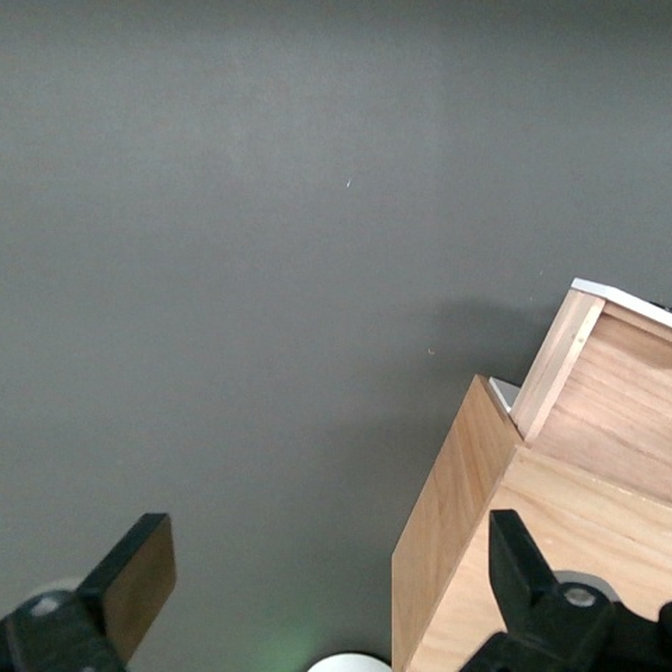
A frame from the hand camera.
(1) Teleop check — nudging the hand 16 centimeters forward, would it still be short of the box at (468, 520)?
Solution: Yep.
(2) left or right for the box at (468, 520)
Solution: Right.
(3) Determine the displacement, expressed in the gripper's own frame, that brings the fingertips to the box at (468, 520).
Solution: 9.5 centimeters right / 11.2 centimeters down / 28.2 centimeters forward.
